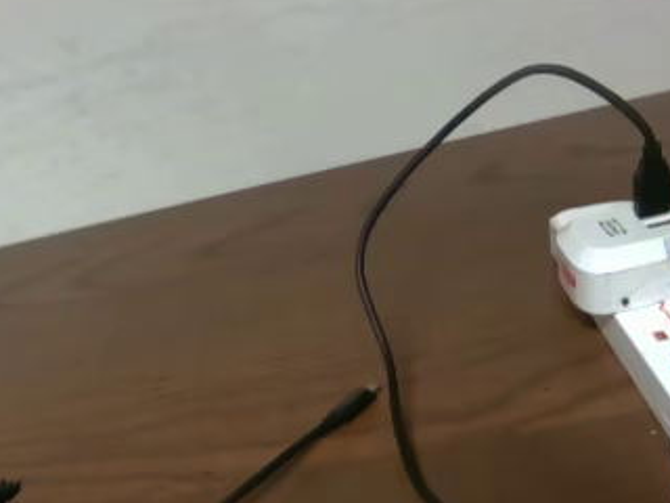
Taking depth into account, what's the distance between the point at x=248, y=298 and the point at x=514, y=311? Roughly 179 mm
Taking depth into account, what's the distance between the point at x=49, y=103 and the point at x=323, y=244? Roughly 280 mm
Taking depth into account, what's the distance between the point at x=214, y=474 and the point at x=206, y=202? Roughly 336 mm
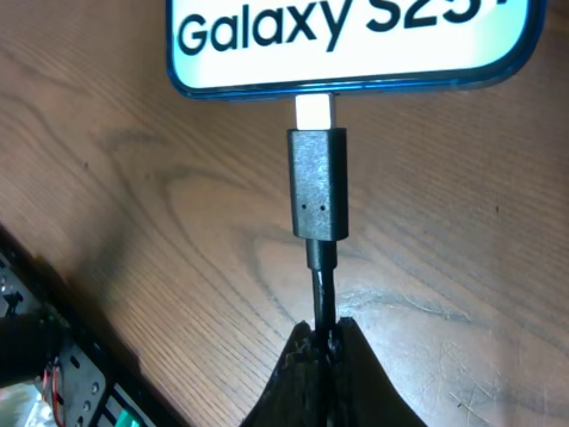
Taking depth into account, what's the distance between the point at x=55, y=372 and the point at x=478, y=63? Roughly 433 mm
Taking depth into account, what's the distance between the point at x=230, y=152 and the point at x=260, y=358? Roughly 172 mm
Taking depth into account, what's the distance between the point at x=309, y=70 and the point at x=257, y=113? Roughly 258 mm
